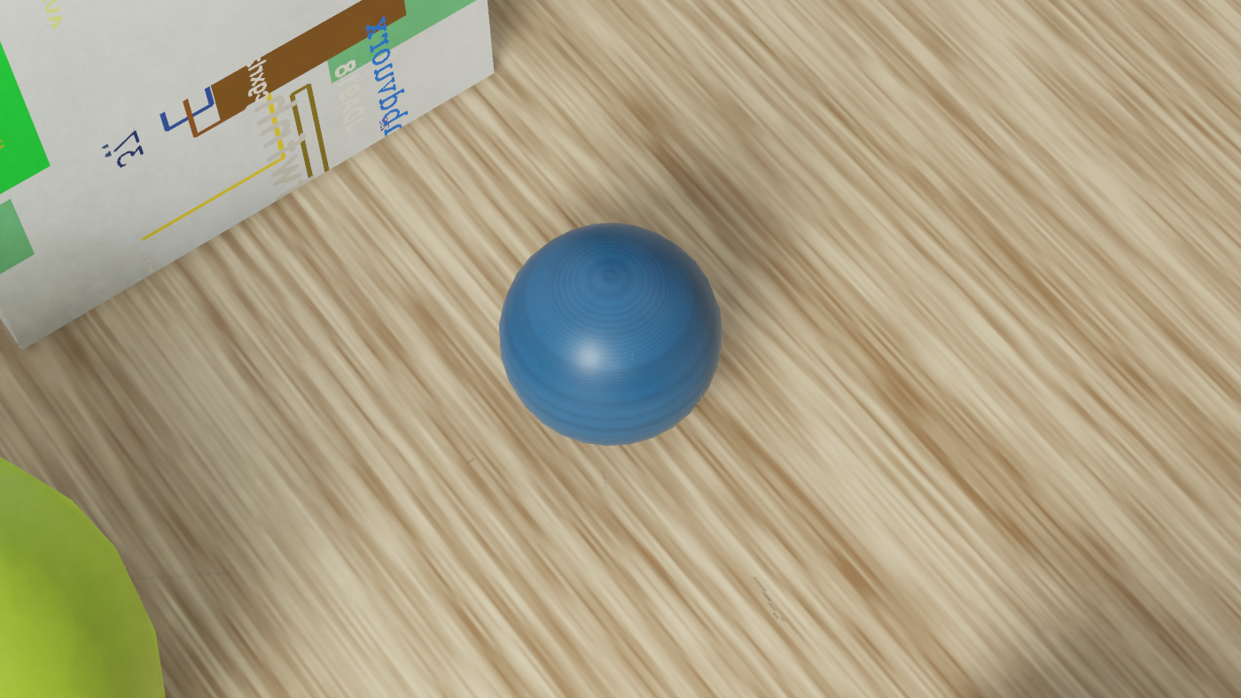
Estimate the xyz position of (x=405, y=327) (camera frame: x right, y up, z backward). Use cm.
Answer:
(-3.4, 0.3, -36.7)

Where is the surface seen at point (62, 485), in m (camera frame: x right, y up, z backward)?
(-0.086, -0.021, -0.354)

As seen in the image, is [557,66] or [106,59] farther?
[557,66]

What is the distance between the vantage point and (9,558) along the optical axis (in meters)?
0.283

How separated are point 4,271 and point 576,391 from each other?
89mm

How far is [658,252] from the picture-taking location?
33.8cm

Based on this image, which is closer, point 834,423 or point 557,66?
point 834,423

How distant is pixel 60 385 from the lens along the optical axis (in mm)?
363

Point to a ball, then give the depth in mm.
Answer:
(610,334), 330 mm

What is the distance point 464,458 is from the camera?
0.356 metres

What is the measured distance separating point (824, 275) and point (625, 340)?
53mm

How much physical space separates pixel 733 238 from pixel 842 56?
0.135 ft

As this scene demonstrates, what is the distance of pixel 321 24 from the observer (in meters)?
0.350

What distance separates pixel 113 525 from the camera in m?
0.351

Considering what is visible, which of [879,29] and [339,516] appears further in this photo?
[879,29]

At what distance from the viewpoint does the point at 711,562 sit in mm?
347

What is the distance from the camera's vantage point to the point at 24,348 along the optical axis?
36.5 centimetres
